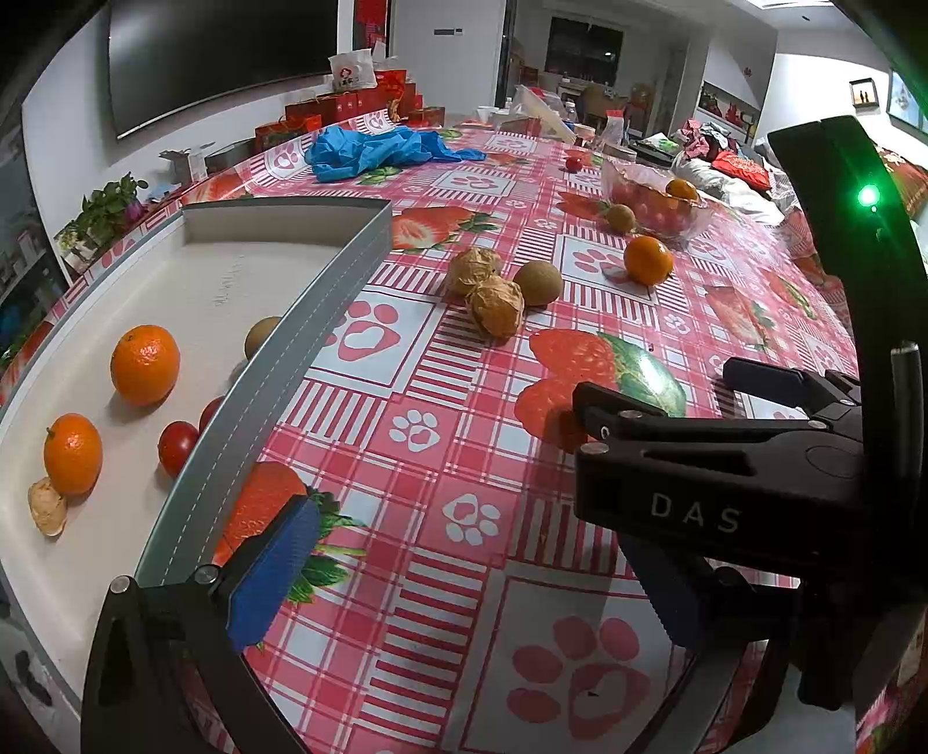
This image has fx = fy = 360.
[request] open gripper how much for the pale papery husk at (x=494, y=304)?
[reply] about 2.6 centimetres
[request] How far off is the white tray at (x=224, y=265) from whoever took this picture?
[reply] about 19.6 centimetres
